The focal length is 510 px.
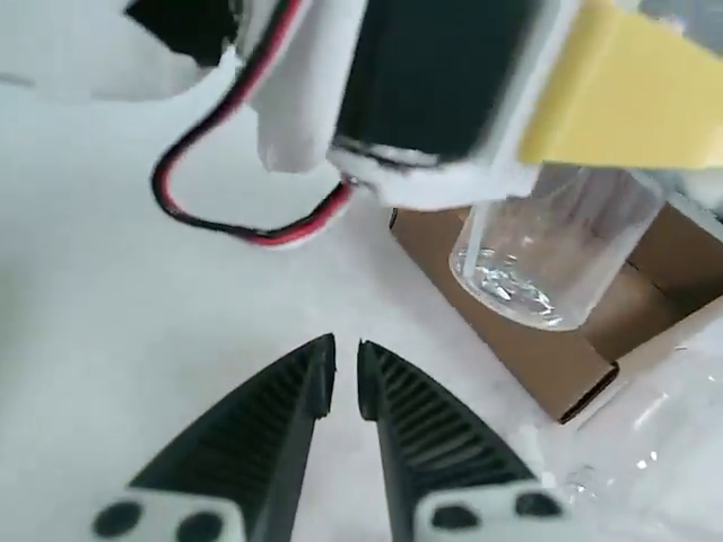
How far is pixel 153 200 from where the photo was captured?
303mm

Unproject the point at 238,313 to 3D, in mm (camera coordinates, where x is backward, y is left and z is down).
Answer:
(-263, 69, 22)

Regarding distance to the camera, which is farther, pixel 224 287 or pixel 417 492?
pixel 224 287

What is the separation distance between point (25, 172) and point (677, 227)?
39.6cm

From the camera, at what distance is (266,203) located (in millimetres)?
326

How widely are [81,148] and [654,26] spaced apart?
0.333 m

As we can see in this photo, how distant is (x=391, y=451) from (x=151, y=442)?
5.95 inches

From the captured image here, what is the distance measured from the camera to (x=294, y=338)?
0.852 feet

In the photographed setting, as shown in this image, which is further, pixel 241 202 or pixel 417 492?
pixel 241 202

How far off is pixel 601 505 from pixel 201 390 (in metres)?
0.189

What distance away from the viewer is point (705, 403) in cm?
29.0

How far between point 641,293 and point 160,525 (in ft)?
1.121

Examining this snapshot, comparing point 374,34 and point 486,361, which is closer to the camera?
point 374,34

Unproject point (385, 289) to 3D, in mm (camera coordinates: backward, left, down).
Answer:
(-299, -8, 11)

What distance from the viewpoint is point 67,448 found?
0.654 feet

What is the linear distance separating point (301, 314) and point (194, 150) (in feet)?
0.497

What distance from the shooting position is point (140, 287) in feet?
0.851

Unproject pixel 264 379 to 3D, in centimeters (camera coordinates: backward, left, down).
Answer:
(-11.5, 2.4, 2.4)

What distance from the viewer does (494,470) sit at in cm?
8.6

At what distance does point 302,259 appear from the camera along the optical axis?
30.0 centimetres

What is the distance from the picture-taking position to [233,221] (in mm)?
308
